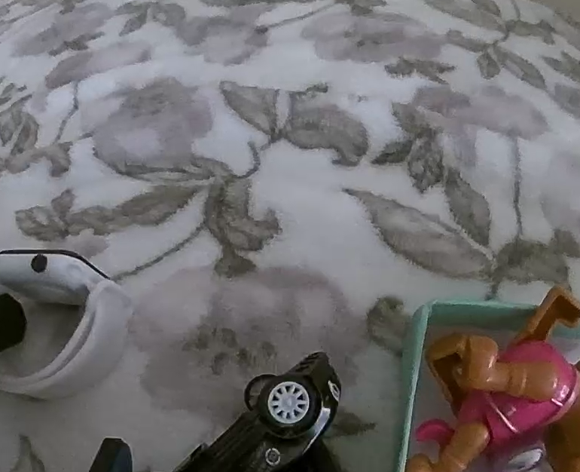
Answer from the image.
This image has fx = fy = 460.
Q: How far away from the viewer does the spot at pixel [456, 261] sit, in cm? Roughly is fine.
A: 16 cm.
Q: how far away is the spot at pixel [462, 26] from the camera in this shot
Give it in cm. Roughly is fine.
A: 25 cm.
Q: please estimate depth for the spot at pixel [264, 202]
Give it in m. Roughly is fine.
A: 0.17 m.
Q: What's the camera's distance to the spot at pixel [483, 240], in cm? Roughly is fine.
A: 16 cm.
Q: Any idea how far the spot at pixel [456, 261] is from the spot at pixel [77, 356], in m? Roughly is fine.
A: 0.13 m.
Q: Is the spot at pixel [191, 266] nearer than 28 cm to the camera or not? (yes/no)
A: Yes.
